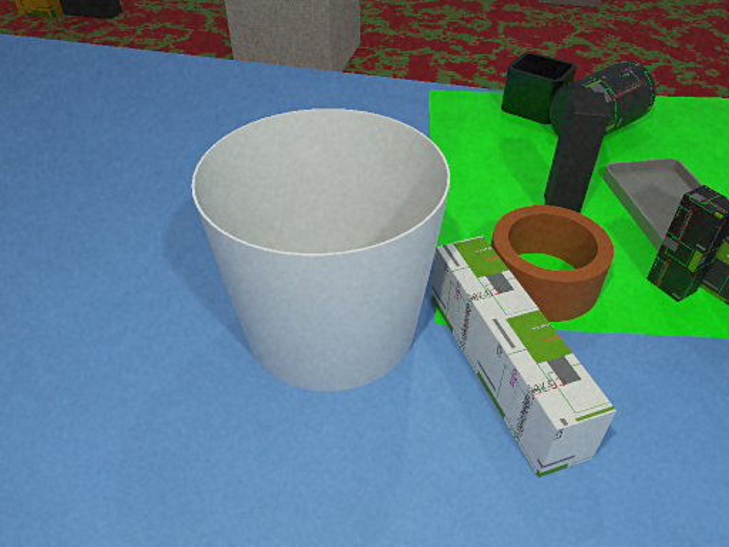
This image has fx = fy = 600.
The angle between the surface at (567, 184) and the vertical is 0°.
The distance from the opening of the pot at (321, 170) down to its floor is 15.1 cm.
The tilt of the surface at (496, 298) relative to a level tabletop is 0°.
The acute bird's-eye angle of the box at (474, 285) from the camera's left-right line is 71°.
